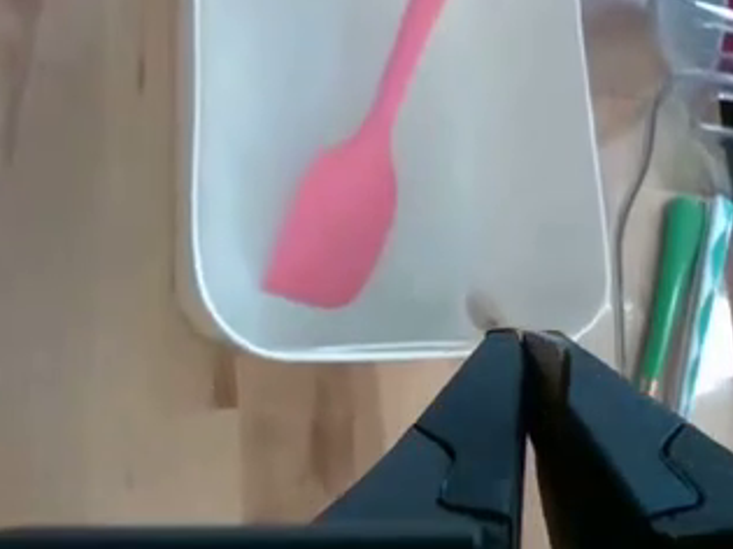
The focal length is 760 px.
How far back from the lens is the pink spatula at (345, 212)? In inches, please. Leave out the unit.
11.5
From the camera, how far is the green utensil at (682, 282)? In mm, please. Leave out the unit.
361
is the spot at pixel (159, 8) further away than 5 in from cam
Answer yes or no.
yes
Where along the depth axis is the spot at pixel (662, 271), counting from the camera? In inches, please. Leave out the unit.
14.3
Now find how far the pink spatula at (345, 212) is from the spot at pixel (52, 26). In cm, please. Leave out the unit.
12.2
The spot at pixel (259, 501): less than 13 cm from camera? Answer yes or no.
no
